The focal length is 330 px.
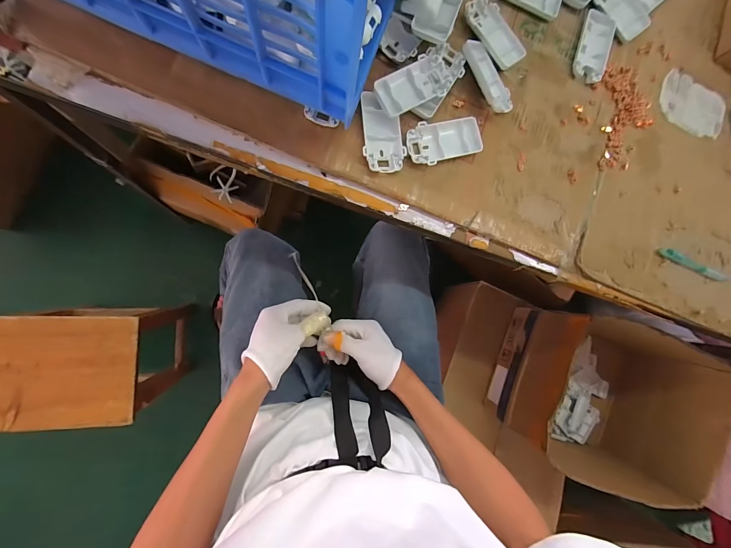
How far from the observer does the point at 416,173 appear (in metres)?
0.41

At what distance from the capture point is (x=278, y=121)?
38.6 centimetres

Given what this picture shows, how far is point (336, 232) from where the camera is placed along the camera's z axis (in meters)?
1.01

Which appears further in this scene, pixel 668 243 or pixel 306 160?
pixel 668 243

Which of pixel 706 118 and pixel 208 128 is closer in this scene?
pixel 208 128

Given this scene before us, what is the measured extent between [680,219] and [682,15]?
30.4cm

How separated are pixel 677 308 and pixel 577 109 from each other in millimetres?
313

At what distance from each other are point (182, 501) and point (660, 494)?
906mm

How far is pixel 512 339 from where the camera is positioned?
815 millimetres

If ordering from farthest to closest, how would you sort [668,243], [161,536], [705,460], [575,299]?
1. [575,299]
2. [705,460]
3. [668,243]
4. [161,536]

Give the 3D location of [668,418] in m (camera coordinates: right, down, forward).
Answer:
(0.616, 0.292, 0.672)

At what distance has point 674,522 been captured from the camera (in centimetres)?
119.2

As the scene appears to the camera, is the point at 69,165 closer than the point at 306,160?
No

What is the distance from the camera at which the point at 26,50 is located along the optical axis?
13.20 inches

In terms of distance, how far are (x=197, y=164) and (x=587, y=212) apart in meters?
0.66

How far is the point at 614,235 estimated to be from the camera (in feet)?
1.48

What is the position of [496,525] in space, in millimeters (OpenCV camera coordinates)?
(146, 278, 368)

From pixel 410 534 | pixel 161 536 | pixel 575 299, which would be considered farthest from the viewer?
pixel 575 299

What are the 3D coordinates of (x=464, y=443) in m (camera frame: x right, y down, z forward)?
(0.121, 0.206, 0.405)

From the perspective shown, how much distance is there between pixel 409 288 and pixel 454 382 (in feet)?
1.41

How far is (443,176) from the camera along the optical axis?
0.42 m

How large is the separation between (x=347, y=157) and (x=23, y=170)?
0.90m

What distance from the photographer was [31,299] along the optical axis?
1015 millimetres
